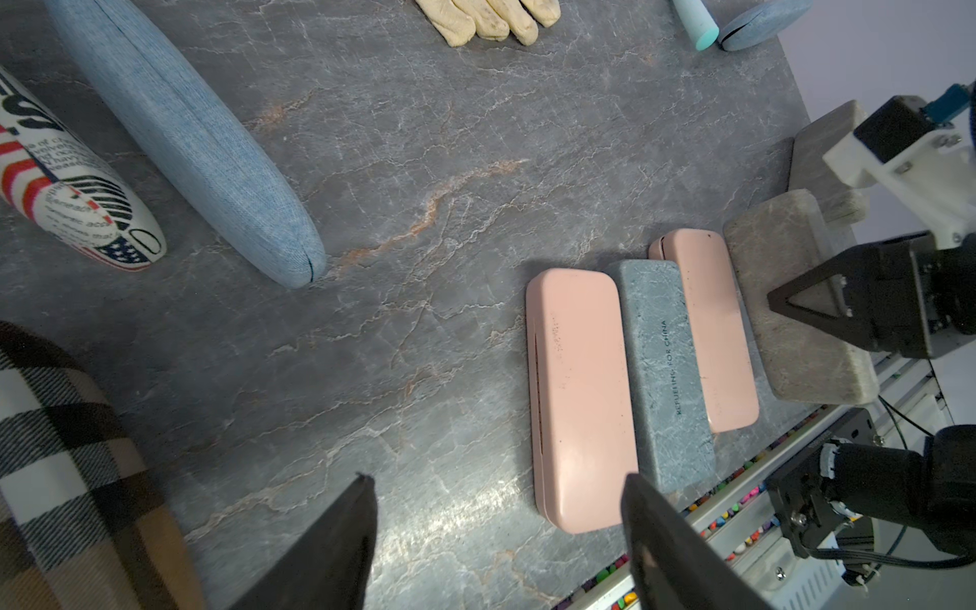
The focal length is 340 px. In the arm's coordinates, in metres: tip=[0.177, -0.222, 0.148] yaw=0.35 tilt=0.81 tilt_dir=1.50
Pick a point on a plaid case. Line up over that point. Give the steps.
Plaid case: at (93, 549)
Where the gripper would land: (406, 439)
Gap right in the image ≈ -0.114 m
Gap up in the image ≈ -0.023 m
Image right, in the arm's axes = (cos(yaw), sin(yaw)) = (cos(0.35), sin(0.35)) = (0.939, 0.343)
Image up, in the arm's axes = (-sin(yaw), cos(yaw)) = (-0.343, 0.939)
Move = gap right × image right + gap up × image up = -0.114 × (0.939, 0.343) + (-0.023) × (-0.343, 0.939) = (-0.099, -0.061) m
Target = tip + move = (0.177, -0.222) + (-0.099, -0.061) = (0.078, -0.283) m
Distance to move = √((-0.099)² + (-0.061)²) = 0.116 m
Already lined up (within 0.02 m)? 0.116 ≥ 0.02, so no
